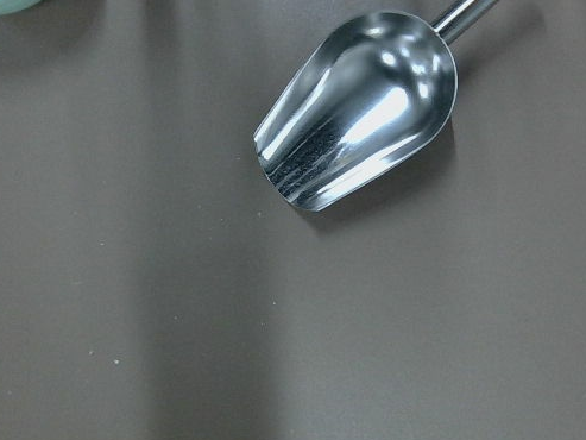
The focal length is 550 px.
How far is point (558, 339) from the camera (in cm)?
36.8
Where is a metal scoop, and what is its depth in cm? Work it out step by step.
Location: (371, 98)
Opposite edges: (368, 14), (453, 100)
Size in the image = √((453 − 368)² + (100 − 14)²) = 121 px
Real size ≈ 7.9 cm
Depth = focal length × real size ÷ size in the image = 550 × 7.9 ÷ 121 = 35.9 cm
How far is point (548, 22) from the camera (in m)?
0.39
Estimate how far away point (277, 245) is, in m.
0.39
